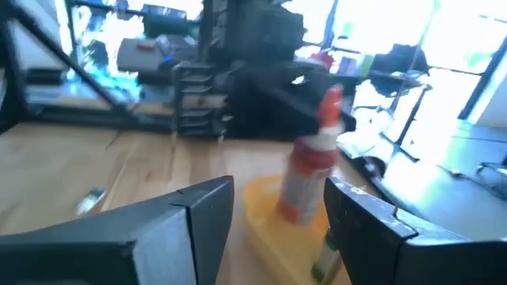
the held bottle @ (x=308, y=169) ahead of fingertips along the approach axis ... 2.6 inches.
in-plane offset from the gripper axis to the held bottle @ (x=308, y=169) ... Right 1.0 inches; down 1.0 inches.
